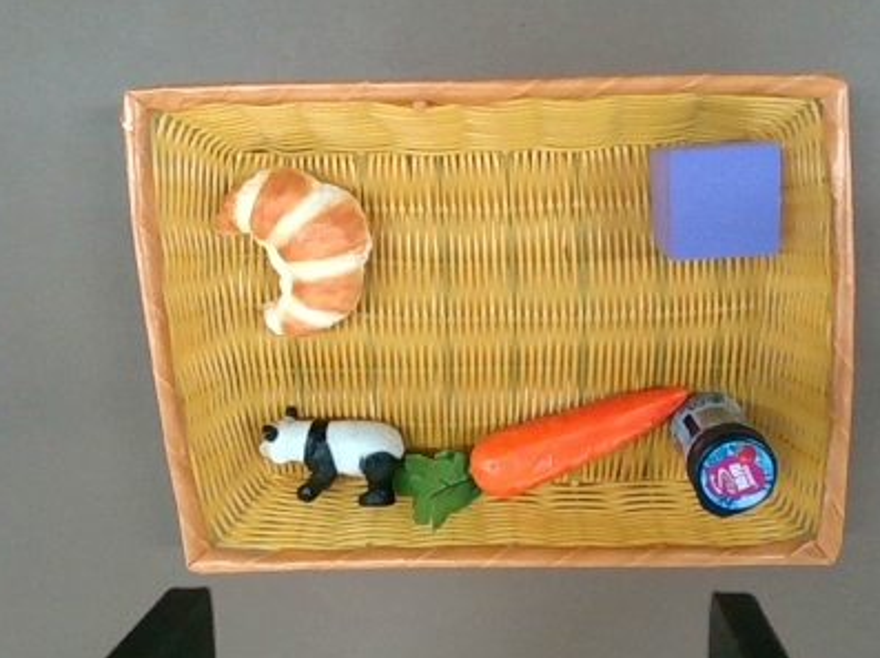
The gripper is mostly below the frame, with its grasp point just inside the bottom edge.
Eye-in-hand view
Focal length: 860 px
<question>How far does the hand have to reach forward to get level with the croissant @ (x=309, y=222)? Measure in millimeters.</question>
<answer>About 332 mm, forward only.</answer>
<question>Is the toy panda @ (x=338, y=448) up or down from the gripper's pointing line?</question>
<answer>To aim directly at the toy panda @ (x=338, y=448), the end effector must shift, in its own frame, down.</answer>
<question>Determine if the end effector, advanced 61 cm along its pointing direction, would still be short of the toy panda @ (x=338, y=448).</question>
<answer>No.</answer>
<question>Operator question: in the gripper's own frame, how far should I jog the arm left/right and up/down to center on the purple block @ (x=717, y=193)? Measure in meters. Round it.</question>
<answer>Go 0.12 m to the right and 0.10 m up.</answer>
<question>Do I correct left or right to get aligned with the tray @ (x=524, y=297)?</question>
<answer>Confirmed: right.</answer>
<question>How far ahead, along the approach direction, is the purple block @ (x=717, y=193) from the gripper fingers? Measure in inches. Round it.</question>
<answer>Estimated 12 in.</answer>
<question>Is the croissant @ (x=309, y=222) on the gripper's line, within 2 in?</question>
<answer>No.</answer>
